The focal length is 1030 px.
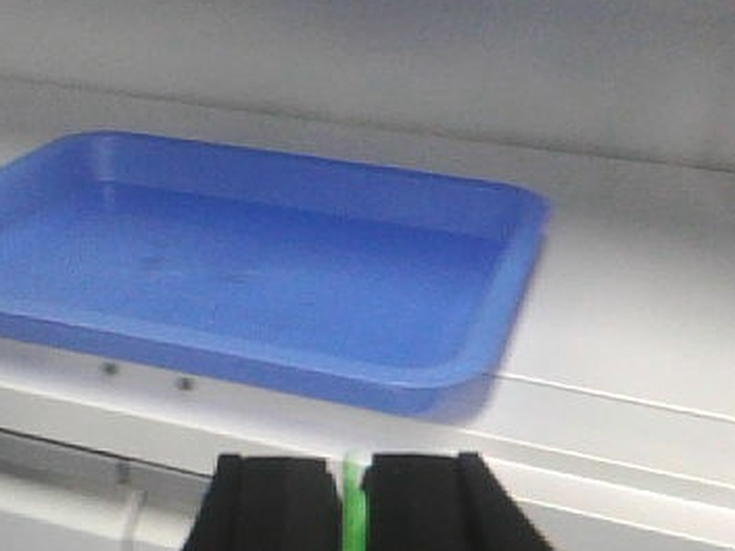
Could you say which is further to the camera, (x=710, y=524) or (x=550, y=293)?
(x=550, y=293)

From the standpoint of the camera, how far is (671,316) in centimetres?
54.9

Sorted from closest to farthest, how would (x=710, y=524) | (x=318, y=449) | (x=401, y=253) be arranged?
1. (x=710, y=524)
2. (x=318, y=449)
3. (x=401, y=253)

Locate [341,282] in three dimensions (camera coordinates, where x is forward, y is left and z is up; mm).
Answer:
(562, 14, -4)

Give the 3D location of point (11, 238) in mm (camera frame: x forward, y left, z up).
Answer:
(596, 205, 21)

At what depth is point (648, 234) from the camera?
0.65 meters

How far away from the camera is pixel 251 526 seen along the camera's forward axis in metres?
0.10

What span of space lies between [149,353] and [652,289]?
0.929ft

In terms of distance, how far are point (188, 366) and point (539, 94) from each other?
44.1cm

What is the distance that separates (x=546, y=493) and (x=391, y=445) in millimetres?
64

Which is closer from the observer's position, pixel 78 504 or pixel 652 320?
pixel 78 504

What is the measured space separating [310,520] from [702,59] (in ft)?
2.34

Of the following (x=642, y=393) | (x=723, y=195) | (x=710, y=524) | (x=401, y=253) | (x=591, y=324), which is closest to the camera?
(x=710, y=524)

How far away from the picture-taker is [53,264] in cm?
57.0

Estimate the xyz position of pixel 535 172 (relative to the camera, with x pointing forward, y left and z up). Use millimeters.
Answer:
(748, -121, 75)

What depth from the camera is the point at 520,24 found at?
77.9 cm

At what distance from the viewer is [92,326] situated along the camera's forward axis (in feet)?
1.46

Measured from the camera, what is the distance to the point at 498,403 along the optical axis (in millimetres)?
462

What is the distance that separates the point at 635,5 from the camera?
75.0 cm

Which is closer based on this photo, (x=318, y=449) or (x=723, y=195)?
(x=318, y=449)

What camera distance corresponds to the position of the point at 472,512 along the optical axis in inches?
4.20

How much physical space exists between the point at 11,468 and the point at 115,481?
66mm

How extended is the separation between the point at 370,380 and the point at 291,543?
1.026ft
